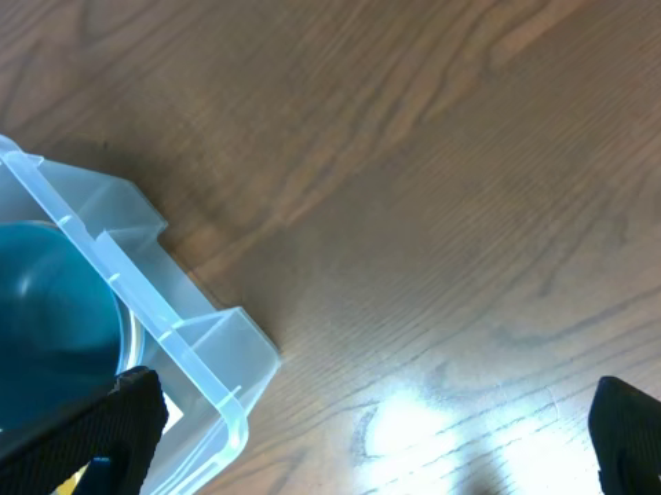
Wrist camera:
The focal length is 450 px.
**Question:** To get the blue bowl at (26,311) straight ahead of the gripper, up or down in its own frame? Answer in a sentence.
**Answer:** Shift down.

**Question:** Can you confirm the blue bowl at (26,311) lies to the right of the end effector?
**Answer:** no

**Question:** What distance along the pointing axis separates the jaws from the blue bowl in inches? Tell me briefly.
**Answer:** Approximately 10.6 in.

